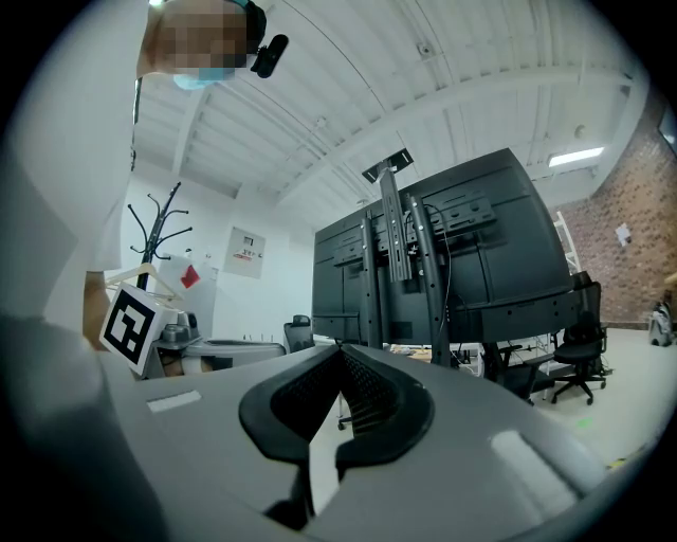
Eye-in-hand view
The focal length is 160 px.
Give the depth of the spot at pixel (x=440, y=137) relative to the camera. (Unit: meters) 1.32
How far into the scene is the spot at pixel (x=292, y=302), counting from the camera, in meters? 2.26
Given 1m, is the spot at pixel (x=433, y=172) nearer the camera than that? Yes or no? no
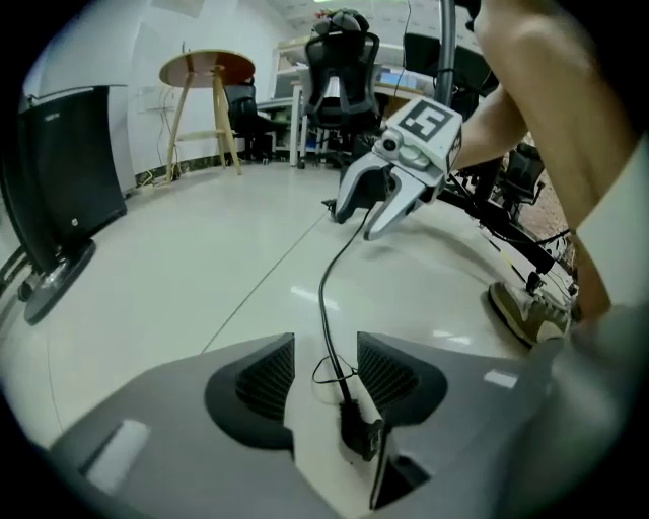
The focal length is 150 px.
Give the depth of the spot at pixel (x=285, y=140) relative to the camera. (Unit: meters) 2.01
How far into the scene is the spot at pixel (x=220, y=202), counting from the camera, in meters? 0.39
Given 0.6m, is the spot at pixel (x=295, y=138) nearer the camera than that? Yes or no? no
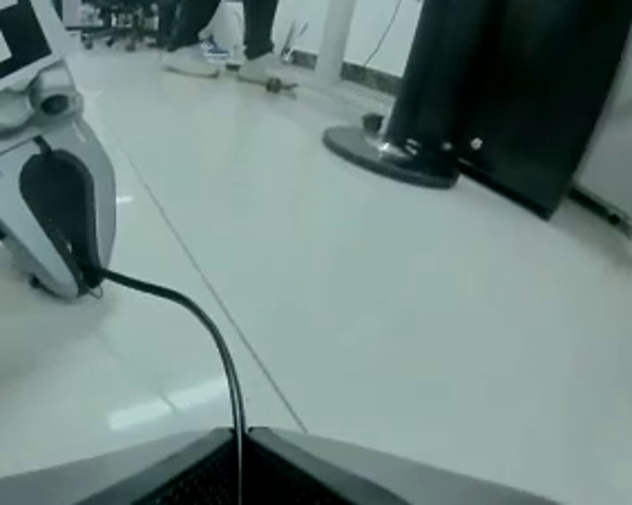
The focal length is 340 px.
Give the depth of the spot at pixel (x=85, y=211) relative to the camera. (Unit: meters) 0.20
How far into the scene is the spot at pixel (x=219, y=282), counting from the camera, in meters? 0.27
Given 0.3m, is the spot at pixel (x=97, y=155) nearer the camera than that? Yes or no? yes
